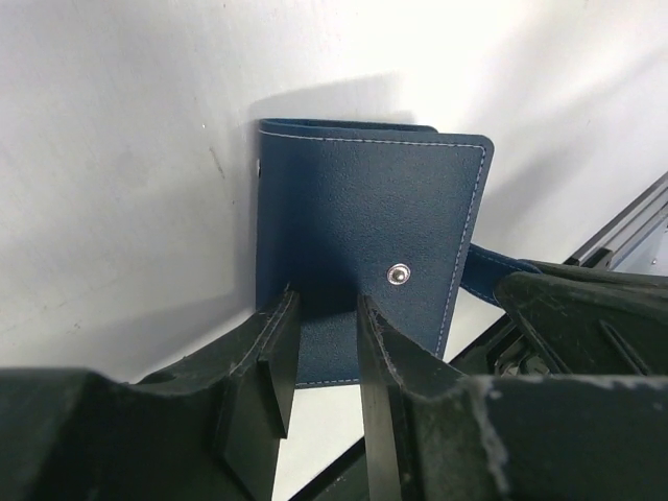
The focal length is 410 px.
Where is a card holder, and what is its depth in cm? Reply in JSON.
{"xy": [356, 209], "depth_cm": 13.8}
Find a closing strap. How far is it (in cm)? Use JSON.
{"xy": [484, 273], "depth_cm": 17.3}
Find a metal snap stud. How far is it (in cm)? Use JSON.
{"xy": [398, 273], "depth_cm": 15.3}
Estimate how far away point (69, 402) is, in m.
0.031
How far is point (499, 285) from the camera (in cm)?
16.6
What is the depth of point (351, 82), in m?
0.150
